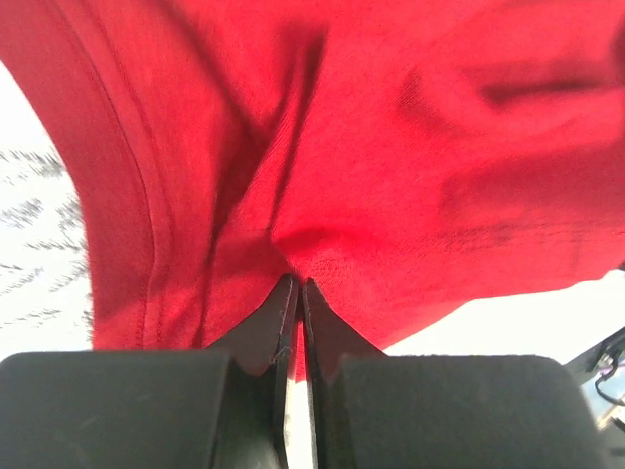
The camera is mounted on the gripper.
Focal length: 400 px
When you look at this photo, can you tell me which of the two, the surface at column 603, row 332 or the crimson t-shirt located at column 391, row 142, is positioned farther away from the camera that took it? The surface at column 603, row 332.
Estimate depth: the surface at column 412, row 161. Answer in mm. 153 millimeters.
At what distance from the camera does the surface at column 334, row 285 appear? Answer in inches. 6 inches.
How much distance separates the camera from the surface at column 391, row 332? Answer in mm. 178 millimeters.
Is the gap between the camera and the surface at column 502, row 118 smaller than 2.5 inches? No.
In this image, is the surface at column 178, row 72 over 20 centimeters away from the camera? No.
